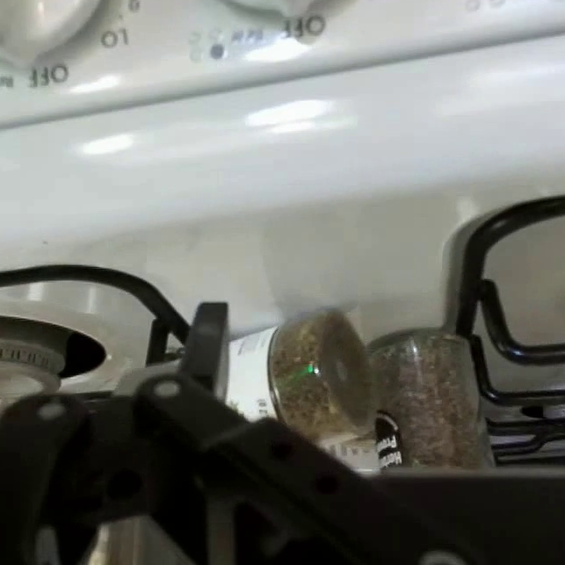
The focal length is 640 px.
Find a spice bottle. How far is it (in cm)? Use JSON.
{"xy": [431, 431], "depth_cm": 23.4}
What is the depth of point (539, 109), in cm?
15.7
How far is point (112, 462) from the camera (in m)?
0.112
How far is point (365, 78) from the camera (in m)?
0.162
